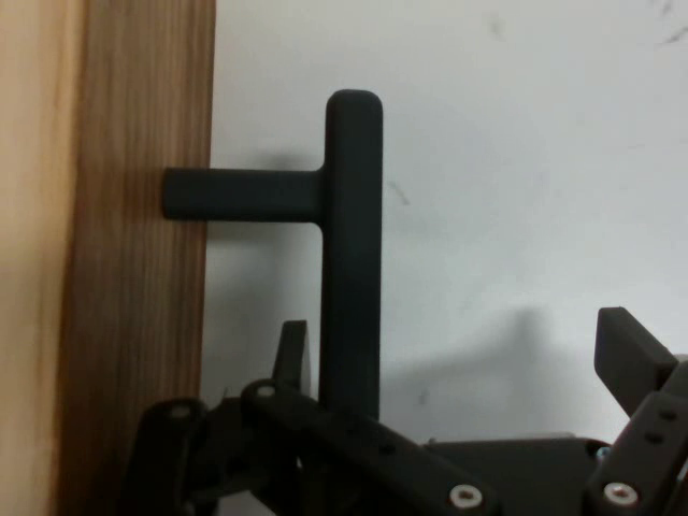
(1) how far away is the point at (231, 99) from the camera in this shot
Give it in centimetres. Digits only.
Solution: 23.0
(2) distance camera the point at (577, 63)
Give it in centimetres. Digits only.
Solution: 23.0
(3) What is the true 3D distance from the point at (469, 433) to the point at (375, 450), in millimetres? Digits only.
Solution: 117
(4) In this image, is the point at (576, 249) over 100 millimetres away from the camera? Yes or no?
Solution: Yes
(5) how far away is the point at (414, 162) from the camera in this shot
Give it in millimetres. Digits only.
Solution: 226
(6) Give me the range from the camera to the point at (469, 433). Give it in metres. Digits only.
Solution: 0.215
